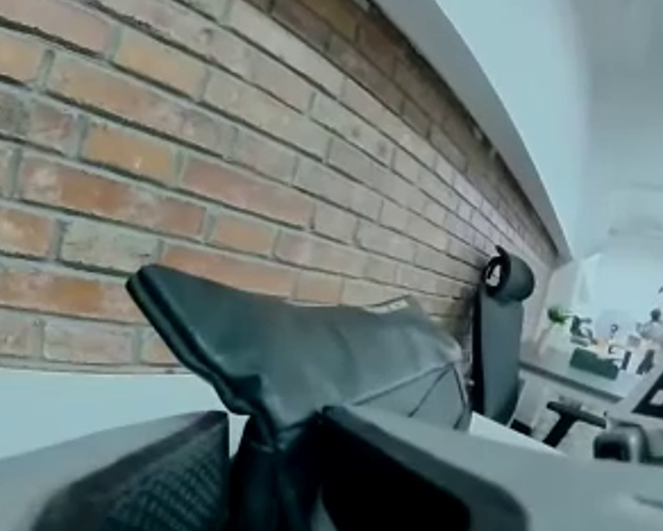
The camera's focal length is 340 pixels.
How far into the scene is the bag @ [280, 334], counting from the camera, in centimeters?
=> The bag @ [280, 334] sits about 11.3 centimeters away.
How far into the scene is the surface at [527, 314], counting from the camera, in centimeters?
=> The surface at [527, 314] sits about 206.8 centimeters away.
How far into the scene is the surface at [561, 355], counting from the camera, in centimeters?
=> The surface at [561, 355] sits about 175.9 centimeters away.
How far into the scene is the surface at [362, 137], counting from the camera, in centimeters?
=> The surface at [362, 137] sits about 61.8 centimeters away.
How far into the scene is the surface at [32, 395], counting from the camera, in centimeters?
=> The surface at [32, 395] sits about 26.6 centimeters away.
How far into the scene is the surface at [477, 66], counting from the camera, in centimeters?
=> The surface at [477, 66] sits about 63.3 centimeters away.
